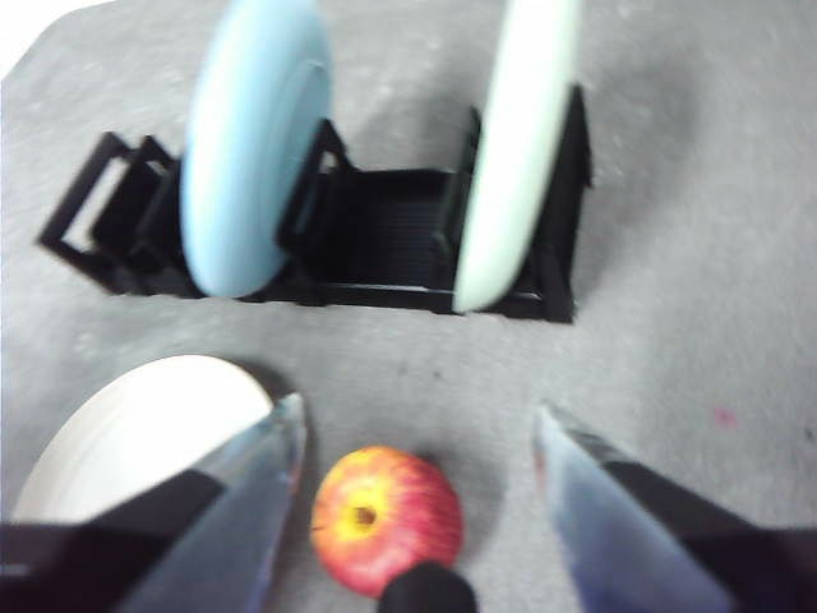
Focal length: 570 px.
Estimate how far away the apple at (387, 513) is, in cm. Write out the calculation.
True size ≈ 7.1 cm
Edge pixels: (312, 546), (451, 486)
Size in the image = √((451 - 312)² + (546 - 486)²) = 151 px
Depth = focal length · true size / size in the image = 570 · 7.1 / 151 = 26.8 cm
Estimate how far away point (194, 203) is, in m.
0.284
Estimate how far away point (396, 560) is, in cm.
25.3
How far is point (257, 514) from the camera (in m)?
0.101
